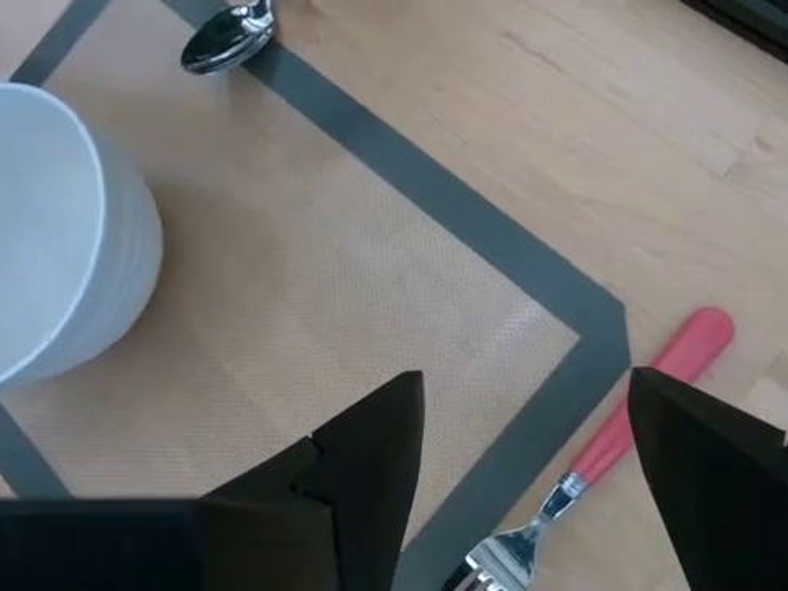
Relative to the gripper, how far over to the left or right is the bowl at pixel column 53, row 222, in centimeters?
Left by 25.8 centimeters
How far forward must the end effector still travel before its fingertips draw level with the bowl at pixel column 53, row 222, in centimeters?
21.0 centimeters
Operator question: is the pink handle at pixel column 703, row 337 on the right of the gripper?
Yep
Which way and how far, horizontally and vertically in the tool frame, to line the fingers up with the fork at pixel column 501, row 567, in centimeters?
Right by 0.1 centimeters and down by 13.3 centimeters
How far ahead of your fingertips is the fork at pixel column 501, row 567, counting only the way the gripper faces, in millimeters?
78 millimeters
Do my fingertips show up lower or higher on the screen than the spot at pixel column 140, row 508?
Higher
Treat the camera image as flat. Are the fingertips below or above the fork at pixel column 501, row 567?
Above
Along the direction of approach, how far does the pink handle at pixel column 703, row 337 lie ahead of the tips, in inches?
4.7 inches
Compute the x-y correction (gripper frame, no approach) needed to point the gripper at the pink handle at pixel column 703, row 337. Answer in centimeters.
Right by 9.2 centimeters and down by 4.4 centimeters
